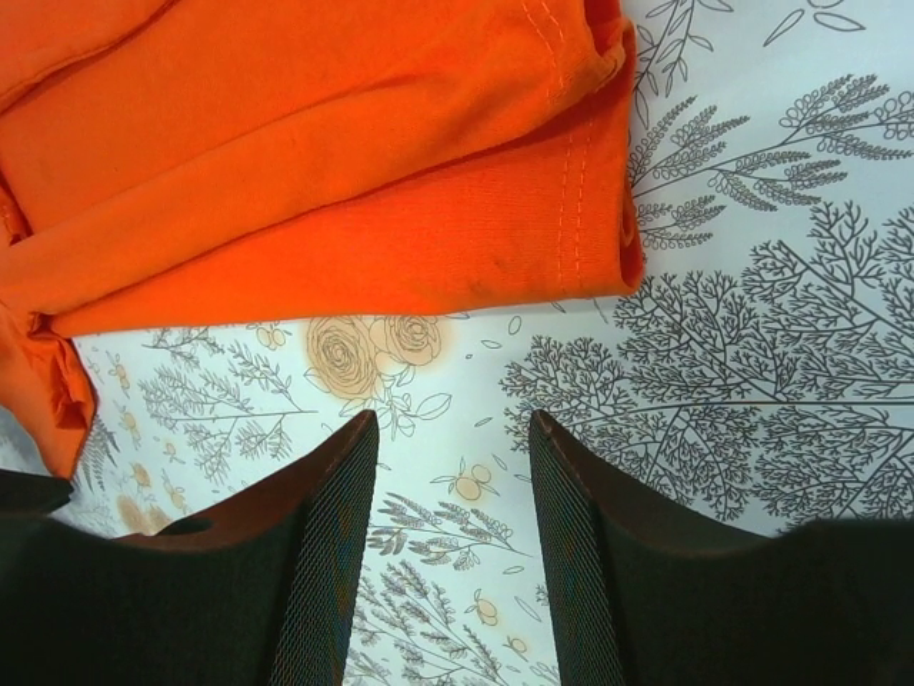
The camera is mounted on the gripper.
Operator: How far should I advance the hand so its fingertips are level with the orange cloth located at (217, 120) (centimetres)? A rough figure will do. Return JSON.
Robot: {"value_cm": 14}
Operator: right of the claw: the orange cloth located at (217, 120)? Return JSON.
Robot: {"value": false}
